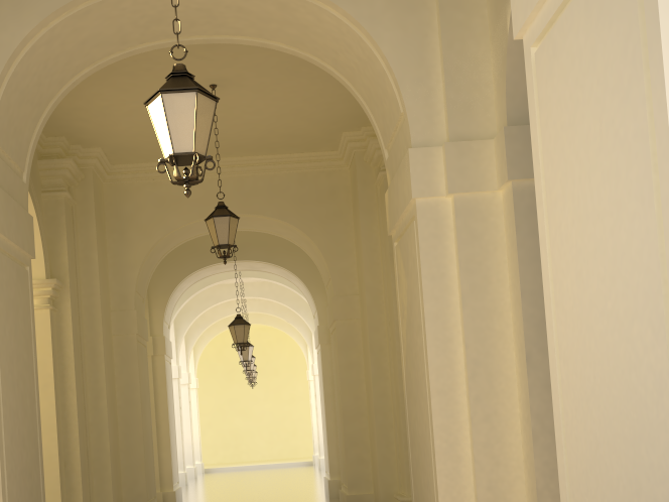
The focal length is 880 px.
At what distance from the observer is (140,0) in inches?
323

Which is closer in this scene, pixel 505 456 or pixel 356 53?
pixel 505 456

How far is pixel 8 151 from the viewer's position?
815 centimetres

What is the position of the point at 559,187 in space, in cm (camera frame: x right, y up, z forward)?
(101, 27, 414)

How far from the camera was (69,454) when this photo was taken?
13.4 metres

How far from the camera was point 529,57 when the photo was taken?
453 cm

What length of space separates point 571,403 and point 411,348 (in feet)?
13.7

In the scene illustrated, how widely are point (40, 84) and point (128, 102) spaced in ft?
15.8

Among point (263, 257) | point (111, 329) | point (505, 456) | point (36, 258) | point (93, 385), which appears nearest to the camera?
point (505, 456)

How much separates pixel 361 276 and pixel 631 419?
1222 centimetres

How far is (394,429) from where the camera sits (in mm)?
14563

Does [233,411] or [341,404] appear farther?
[233,411]

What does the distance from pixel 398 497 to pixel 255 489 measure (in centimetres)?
1113

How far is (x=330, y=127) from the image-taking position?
15.1 meters

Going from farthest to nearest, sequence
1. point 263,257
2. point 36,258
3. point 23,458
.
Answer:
1. point 263,257
2. point 36,258
3. point 23,458

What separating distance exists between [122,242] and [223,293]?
44.8 feet

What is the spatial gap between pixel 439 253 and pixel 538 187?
10.4 ft

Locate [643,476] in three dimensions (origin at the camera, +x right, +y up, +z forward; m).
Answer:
(1.15, -0.84, 3.28)

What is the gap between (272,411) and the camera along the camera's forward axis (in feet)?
137

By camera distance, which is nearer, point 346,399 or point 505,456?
point 505,456

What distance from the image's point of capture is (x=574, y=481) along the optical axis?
3993mm

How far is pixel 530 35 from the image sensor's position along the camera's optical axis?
451 cm

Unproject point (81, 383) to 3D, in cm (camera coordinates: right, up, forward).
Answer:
(-414, -214, 1409)
